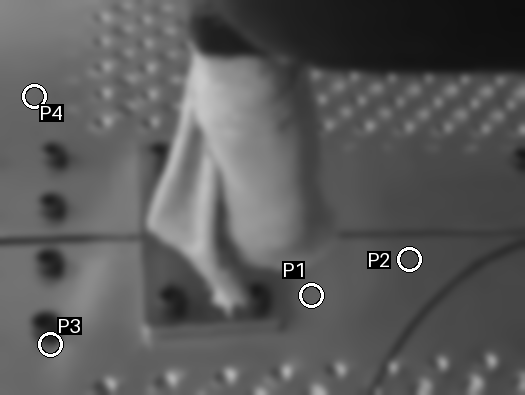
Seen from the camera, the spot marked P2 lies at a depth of 40.9 centimeters.
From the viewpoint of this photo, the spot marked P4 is 45.7 centimeters away.
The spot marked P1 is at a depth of 38.8 centimeters.
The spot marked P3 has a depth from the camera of 36.1 centimeters.
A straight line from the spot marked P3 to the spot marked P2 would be 14.4 centimeters long.
